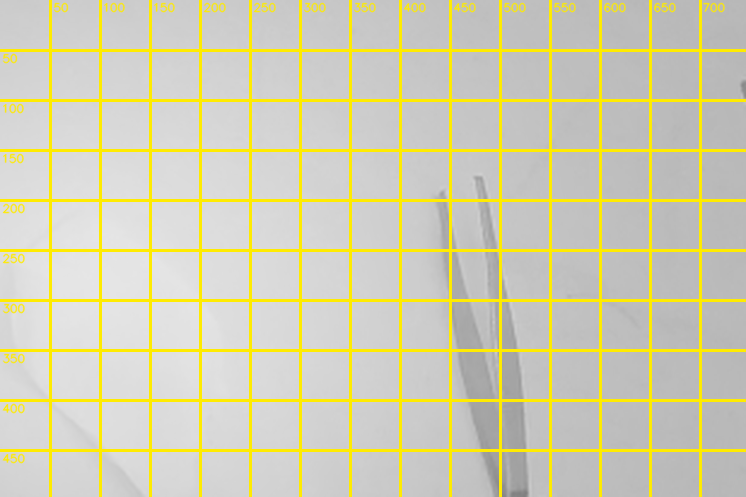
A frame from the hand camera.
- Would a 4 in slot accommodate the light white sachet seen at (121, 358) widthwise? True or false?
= true
